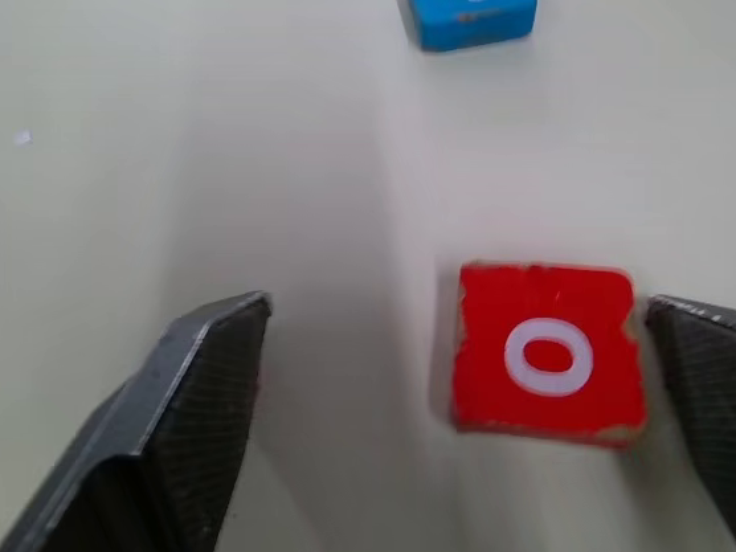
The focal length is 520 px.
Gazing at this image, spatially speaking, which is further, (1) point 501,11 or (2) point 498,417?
(1) point 501,11

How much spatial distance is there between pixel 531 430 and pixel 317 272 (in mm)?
53

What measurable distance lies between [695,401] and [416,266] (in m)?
0.06

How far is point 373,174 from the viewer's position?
0.408ft

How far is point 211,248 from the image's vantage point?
0.12 metres

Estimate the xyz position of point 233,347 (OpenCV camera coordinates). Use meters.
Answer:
(-0.021, 0.011, 0.082)

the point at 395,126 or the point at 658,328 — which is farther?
the point at 395,126

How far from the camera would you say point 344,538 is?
8.7cm

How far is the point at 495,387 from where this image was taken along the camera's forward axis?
91 mm

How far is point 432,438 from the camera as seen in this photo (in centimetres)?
9.6

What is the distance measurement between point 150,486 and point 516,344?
0.206ft

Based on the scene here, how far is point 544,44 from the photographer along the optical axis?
0.451ft

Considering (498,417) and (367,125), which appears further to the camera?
(367,125)

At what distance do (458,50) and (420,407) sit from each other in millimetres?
95

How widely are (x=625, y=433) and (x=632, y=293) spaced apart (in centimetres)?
2.6

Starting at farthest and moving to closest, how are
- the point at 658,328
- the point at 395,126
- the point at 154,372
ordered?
the point at 395,126 → the point at 658,328 → the point at 154,372

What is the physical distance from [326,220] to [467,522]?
68 millimetres

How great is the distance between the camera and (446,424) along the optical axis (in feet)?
0.32

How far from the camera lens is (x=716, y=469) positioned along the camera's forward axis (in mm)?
77

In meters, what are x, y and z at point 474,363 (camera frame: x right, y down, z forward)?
(0.019, 0.016, 0.094)

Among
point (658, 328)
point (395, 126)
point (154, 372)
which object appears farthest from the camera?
point (395, 126)

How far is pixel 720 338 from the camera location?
0.252ft

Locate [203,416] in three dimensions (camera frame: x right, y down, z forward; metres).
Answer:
(-0.022, 0.019, 0.070)
